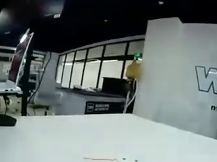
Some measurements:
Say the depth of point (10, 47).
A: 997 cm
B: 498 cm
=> B
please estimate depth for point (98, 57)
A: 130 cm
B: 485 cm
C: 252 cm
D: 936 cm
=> B
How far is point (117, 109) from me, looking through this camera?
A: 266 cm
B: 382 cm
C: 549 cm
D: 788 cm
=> A
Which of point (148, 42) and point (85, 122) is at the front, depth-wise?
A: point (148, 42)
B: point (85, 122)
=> B
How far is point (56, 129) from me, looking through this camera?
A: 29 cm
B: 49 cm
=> B
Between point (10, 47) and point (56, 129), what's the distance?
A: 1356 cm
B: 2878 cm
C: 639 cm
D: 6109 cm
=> C
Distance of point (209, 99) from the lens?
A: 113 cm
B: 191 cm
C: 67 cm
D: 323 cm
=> B
